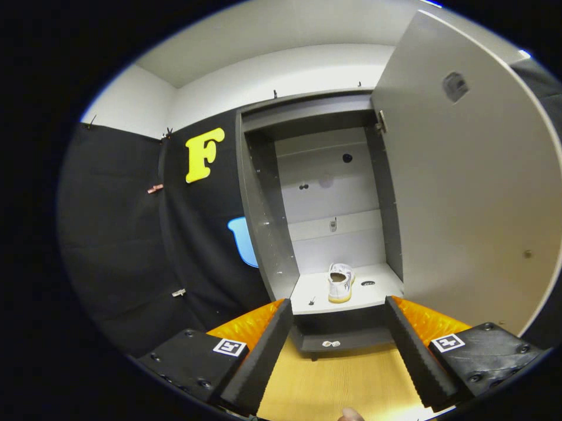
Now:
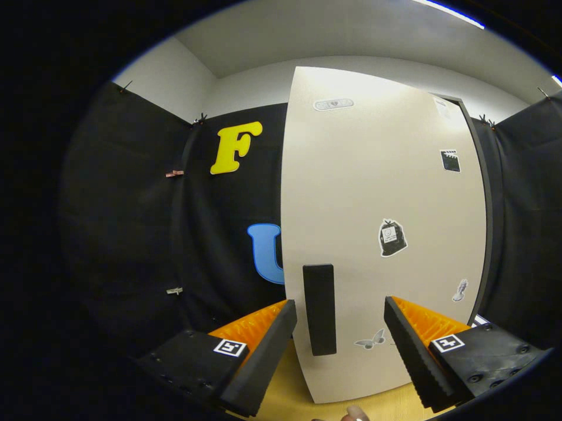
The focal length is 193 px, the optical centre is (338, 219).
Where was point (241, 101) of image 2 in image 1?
[201, 110]
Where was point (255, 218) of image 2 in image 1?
[232, 214]
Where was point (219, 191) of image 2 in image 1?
[197, 196]
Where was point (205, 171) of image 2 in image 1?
[182, 181]
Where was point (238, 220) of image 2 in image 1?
[218, 219]
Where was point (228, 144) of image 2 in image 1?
[197, 153]
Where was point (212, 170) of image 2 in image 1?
[188, 179]
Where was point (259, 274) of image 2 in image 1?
[246, 263]
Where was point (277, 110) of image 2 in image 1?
[235, 114]
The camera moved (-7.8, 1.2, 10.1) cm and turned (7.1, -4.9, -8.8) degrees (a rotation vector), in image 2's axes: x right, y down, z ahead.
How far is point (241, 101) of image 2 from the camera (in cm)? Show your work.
In image 1: (201, 110)
Lens distortion: too large to triangulate
Estimated depth ≈ 77.6 cm
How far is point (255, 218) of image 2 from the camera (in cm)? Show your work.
In image 1: (232, 214)
Lens distortion: too large to triangulate
Estimated depth ≈ 72.0 cm
